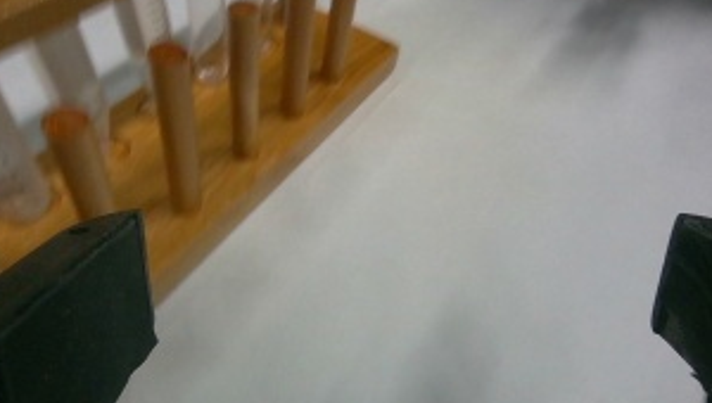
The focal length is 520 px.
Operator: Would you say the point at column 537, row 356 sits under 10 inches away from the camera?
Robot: Yes
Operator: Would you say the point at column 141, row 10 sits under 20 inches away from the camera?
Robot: Yes
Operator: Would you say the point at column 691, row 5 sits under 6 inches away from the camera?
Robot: No
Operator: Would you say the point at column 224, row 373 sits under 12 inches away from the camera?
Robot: Yes
